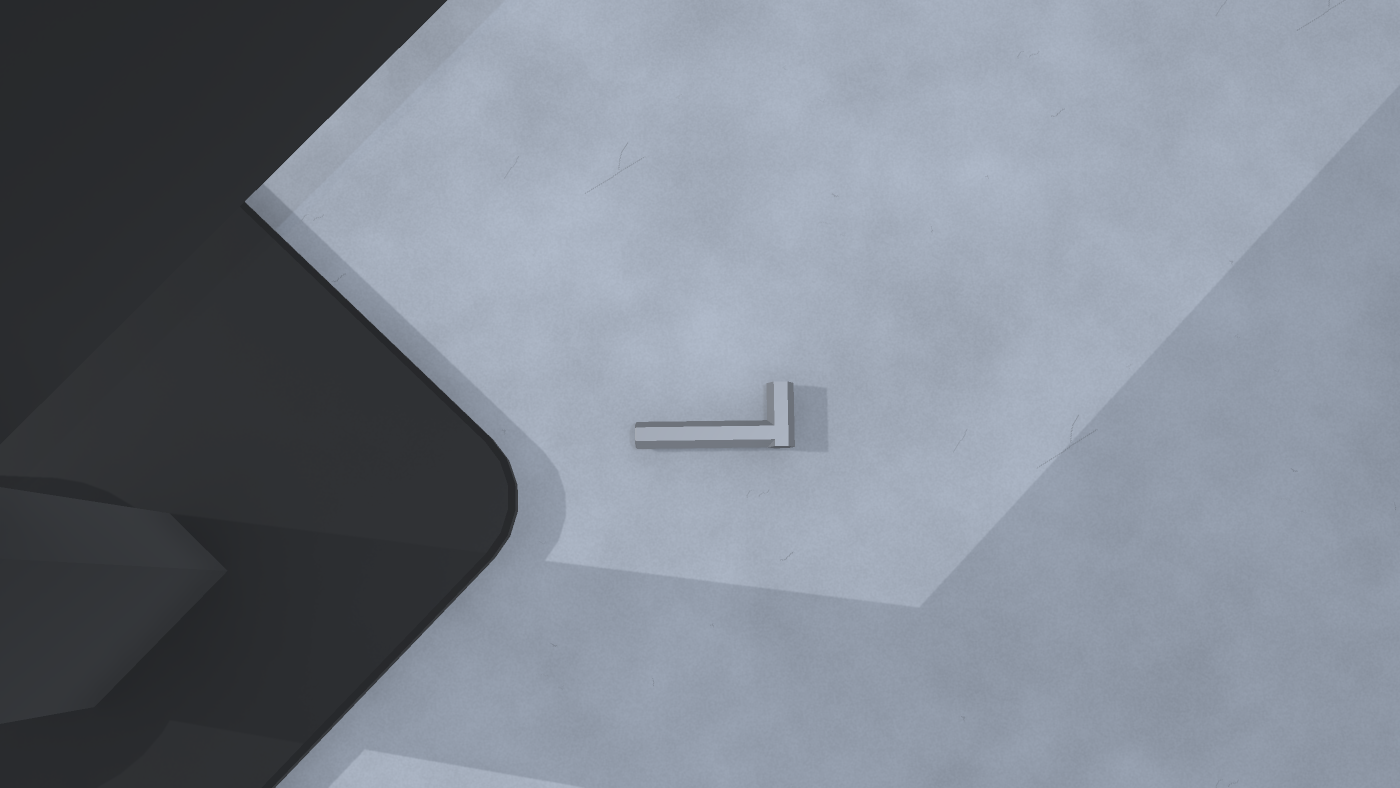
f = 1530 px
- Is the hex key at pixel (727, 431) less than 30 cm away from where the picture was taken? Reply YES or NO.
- NO
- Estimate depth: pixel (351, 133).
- About 48.5 cm
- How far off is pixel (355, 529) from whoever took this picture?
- About 45.8 cm
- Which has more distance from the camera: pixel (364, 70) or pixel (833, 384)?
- Pixel (833, 384)
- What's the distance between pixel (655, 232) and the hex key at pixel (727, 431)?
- About 6.8 cm
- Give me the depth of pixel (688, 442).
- About 46.5 cm
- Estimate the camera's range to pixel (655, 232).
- About 48.0 cm
